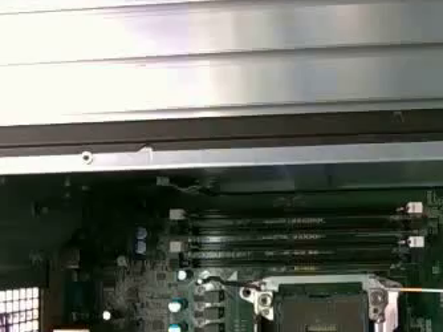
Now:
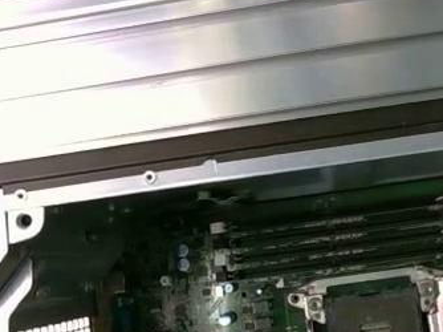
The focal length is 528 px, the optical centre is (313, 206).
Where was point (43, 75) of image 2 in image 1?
[28, 44]
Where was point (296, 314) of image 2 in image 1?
[246, 308]
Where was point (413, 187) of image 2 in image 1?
[375, 195]
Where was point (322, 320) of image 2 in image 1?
[270, 317]
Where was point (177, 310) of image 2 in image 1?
[130, 291]
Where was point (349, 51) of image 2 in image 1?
[331, 53]
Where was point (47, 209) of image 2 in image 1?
out of view
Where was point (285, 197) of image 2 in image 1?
[249, 191]
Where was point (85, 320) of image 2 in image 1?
[34, 291]
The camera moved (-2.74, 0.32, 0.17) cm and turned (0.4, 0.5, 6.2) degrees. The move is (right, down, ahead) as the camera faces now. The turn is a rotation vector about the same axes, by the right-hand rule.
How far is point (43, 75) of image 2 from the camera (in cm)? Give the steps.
In image 1: (28, 44)
Lens distortion: small
Without the rotation = (28, 44) rotated by (-0.4, -0.5, -6.2) degrees = (7, 79)
Parallax in x = 7 - 43 = -36 px
Pixels from centre = 7 - 313 = -306 px
Depth = (focal length * move right - pixels from centre * move ahead) / parallax = (528 * (-2.74) - (-306) * 0.17) / (-36) = (-1446.72 - (-52.02)) / (-36) = -1394.7 / (-36) = 38.7 cm
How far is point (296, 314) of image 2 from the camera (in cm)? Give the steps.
In image 1: (246, 308)
Lens distortion: small
Without the rotation = (246, 308) rotated by (-0.4, -0.5, -6.2) degrees = (253, 319)
Parallax in x = 253 - 296 = -43 px
Pixels from centre = 253 - 313 = -60 px
Depth = (focal length * move right - pixels from centre * move ahead) / parallax = (528 * (-2.74) - (-60) * 0.17) / (-43) = (-1446.72 - (-10.2)) / (-43) = -1436.52 / (-43) = 33.4 cm
